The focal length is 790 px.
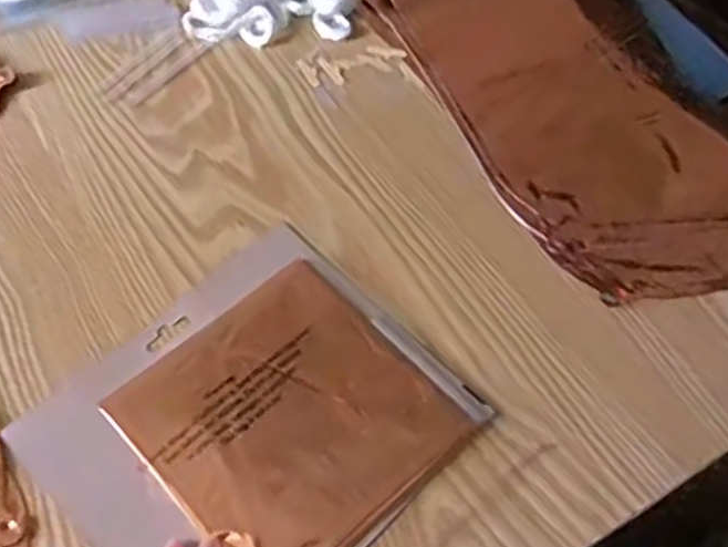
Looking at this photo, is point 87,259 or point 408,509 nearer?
point 408,509

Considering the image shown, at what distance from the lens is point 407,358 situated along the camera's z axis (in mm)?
439

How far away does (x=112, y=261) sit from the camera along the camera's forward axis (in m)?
0.45

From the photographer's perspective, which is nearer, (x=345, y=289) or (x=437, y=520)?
(x=437, y=520)

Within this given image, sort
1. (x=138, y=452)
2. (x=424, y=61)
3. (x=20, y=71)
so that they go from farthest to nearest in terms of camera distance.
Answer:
1. (x=424, y=61)
2. (x=20, y=71)
3. (x=138, y=452)

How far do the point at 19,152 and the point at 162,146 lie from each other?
3.47 inches

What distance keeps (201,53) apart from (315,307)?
215 mm

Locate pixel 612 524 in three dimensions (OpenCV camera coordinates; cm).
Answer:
(12.3, 12.6, 40.9)

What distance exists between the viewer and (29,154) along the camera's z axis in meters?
0.48

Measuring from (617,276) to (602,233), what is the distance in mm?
31

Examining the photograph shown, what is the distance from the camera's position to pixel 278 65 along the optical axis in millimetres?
549

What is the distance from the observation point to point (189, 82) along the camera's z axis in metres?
0.53

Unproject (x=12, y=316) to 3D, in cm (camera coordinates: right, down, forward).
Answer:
(-19.4, 2.4, 42.4)

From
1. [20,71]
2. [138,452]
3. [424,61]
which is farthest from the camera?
[424,61]

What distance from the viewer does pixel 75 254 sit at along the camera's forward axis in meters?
0.45

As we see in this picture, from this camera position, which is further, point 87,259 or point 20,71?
point 20,71

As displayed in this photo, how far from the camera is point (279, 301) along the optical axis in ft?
1.45

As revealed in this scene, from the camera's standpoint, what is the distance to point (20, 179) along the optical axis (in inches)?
18.50

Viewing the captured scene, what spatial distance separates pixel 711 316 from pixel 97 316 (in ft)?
1.17

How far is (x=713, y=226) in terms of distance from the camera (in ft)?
1.70

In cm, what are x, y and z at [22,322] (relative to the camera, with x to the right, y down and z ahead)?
(-18.8, 2.7, 42.3)

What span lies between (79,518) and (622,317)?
1.045ft

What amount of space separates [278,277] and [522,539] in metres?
0.19
